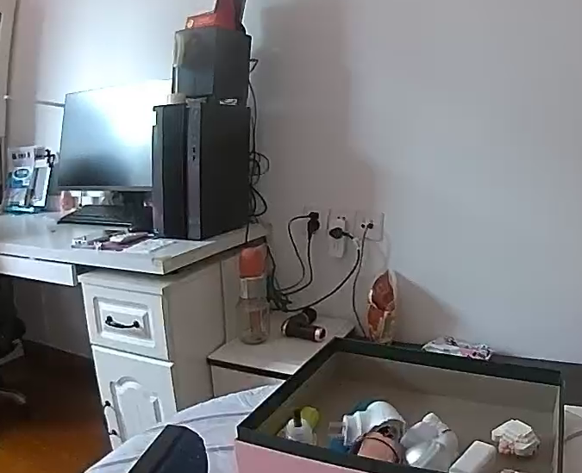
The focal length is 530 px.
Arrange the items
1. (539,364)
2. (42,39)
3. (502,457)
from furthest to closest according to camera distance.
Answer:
(42,39) → (539,364) → (502,457)

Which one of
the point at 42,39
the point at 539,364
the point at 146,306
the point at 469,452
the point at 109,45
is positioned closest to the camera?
the point at 469,452

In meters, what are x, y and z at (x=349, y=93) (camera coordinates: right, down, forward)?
(0.160, -0.422, 1.529)

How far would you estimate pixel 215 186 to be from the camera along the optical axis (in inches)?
57.43

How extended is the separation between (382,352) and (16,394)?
181.3cm

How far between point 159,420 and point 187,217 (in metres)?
0.538

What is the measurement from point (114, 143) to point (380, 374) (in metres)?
1.431

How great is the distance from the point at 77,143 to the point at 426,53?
48.87 inches

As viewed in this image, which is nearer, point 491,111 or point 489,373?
point 489,373

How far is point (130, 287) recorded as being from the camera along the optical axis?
1267 millimetres

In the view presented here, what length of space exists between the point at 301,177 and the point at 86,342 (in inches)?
50.10

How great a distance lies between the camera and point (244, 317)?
147.5cm

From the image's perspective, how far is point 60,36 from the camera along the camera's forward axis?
203.9 cm

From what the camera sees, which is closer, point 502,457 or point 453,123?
point 502,457

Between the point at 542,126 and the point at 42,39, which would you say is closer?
the point at 542,126

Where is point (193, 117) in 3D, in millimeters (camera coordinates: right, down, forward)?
(-265, -310, 1369)

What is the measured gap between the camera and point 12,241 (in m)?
1.559

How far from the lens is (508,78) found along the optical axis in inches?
52.44

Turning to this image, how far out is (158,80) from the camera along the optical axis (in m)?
1.655

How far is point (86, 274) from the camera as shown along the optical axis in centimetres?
133.3

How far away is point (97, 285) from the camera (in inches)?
51.76

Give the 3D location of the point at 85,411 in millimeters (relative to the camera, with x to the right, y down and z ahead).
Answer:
(-830, 642, 1891)

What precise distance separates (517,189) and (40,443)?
1791mm
